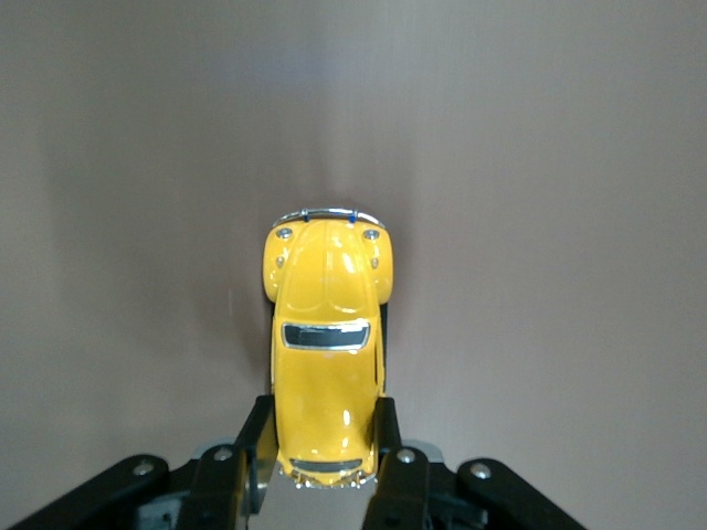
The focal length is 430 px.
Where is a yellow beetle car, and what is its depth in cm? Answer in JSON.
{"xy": [327, 258], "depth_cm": 14.2}
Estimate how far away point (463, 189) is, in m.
0.166
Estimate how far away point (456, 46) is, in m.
0.156
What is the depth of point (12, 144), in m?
0.152
